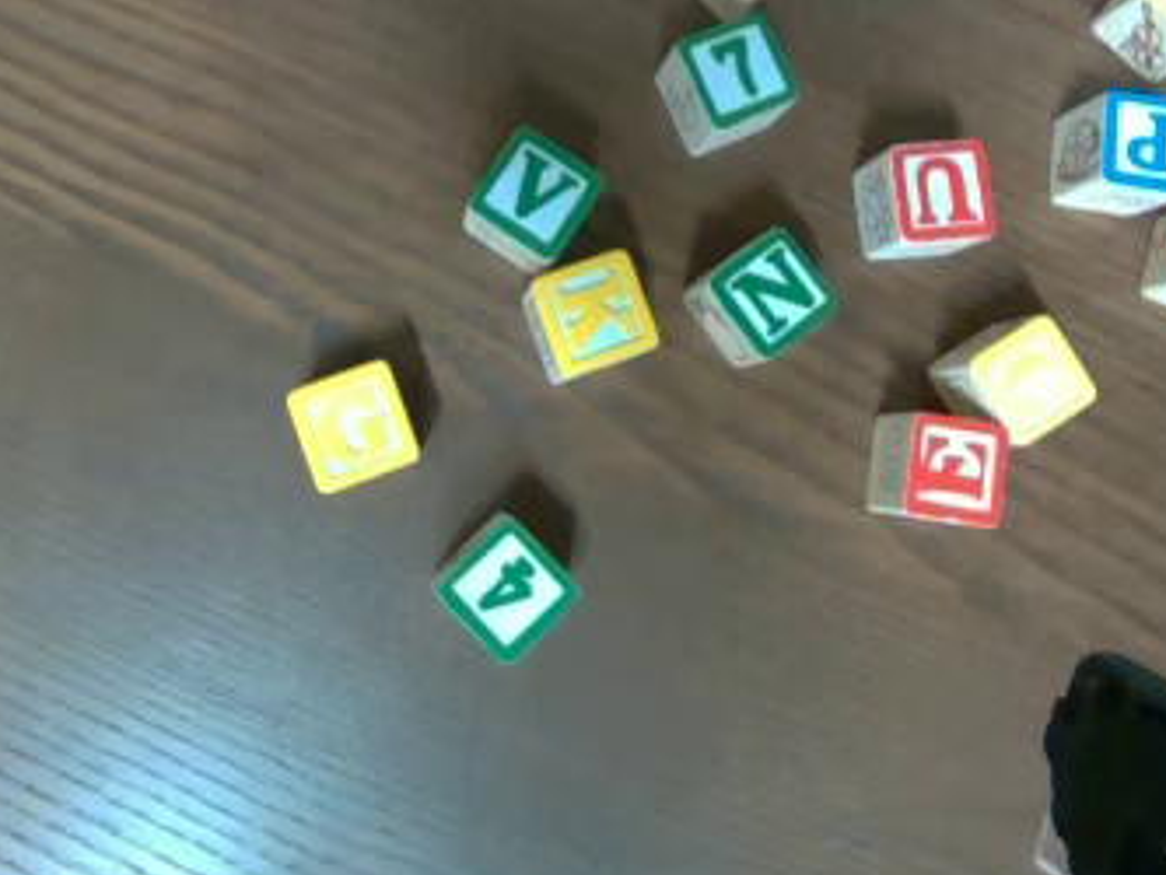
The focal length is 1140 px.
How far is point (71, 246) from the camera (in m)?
0.349
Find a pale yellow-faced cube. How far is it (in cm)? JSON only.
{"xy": [1013, 376], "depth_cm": 33.5}
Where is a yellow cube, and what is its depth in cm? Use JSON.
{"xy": [351, 418], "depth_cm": 31.9}
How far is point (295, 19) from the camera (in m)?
0.363
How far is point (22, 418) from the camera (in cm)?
34.1
